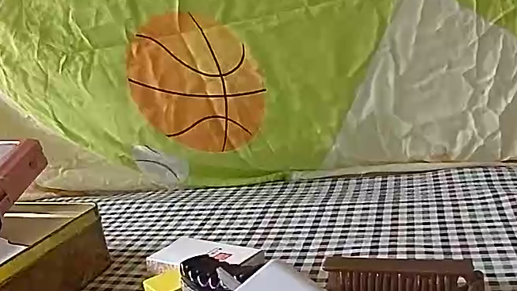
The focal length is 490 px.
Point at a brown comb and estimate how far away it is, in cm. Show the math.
Location: (359, 280)
Edges: (327, 279), (485, 283)
Size in pixels = √((485 − 327)² + (283 − 279)²) = 158 px
Real size ≈ 9.5 cm
Distance from the camera = focal length × real size / size in pixels = 490 × 9.5 / 158 = 29.5 cm
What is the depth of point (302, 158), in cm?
52.8
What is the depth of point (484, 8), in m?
0.458
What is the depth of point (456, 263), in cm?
27.5
